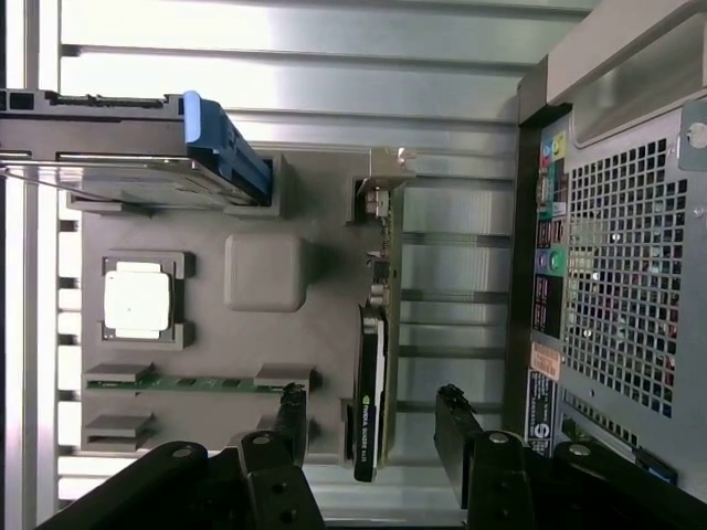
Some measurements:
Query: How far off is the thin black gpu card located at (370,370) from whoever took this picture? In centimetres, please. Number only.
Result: 22.4
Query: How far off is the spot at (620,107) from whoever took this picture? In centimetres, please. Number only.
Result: 21.6
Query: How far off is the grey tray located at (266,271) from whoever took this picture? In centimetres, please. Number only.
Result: 15.7
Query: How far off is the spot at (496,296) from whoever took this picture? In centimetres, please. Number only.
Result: 30.6
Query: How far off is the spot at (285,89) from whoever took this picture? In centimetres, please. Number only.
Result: 29.8
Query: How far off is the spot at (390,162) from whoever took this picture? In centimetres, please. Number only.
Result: 17.6
